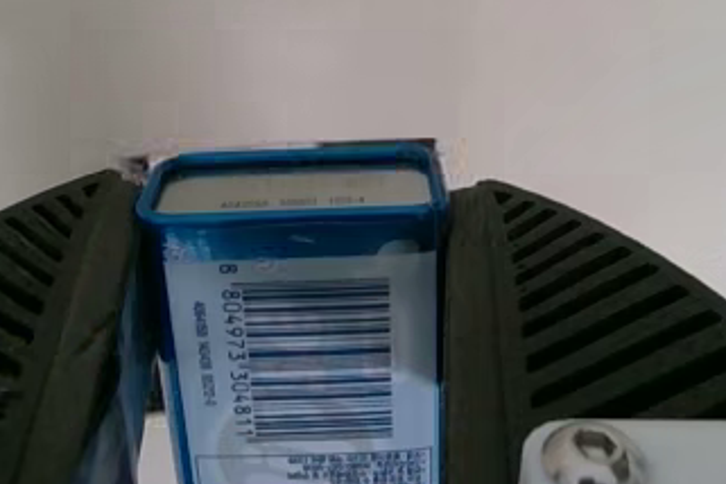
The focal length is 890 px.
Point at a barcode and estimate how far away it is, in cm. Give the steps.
Position in the image: (317, 335)
Edge pixels: (249, 361), (389, 358)
Size in the image = √((389 - 249)² + (361 - 358)²) = 140 px
True size ≈ 1.9 cm
Distance from the camera = focal length × true size / size in the image = 890 × 1.9 / 140 = 12.1 cm
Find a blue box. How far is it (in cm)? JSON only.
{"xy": [297, 256], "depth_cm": 11.3}
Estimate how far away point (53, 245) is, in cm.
10.5
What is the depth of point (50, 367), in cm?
8.6
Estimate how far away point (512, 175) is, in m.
0.208
